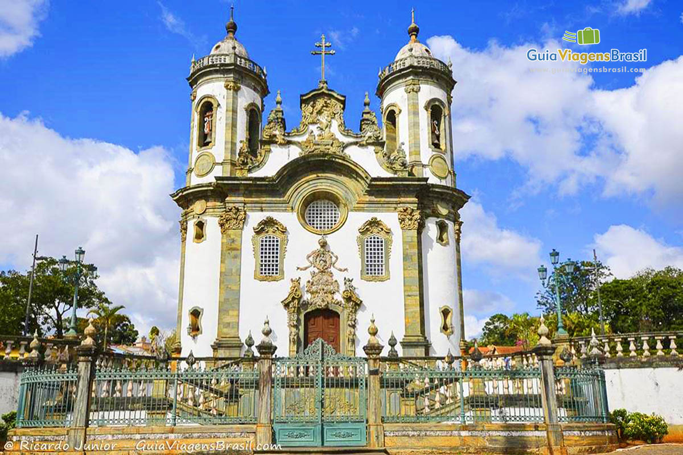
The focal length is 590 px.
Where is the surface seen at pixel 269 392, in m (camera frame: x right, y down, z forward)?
(-1.59, 3.65, 13.06)

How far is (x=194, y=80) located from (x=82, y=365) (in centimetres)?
1727

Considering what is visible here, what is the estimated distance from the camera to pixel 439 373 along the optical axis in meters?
13.6

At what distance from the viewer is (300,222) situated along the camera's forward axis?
78.5 feet

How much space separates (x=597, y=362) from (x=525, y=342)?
776 inches

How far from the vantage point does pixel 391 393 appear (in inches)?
560

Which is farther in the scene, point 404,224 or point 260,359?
point 404,224

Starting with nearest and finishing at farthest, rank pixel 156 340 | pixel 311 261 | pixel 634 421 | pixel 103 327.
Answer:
pixel 634 421
pixel 311 261
pixel 156 340
pixel 103 327

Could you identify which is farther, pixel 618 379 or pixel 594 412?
pixel 618 379

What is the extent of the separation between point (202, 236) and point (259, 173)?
3.54 meters

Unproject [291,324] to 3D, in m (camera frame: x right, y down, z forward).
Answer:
(-1.94, 3.74, 22.81)

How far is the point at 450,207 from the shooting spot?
25.8 meters

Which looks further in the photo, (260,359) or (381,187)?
(381,187)

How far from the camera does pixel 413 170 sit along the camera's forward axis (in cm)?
2583

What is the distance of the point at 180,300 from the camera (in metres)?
24.5

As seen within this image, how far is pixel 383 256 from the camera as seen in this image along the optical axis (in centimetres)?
2383

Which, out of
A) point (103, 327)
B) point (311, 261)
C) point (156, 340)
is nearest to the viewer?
point (311, 261)

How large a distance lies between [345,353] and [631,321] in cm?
3048

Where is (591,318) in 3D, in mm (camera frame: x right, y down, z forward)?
(19105, 6934, 45188)

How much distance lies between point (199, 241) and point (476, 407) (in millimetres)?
14600

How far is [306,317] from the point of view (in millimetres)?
23156

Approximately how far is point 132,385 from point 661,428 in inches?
590

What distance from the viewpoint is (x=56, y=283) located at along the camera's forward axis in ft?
139
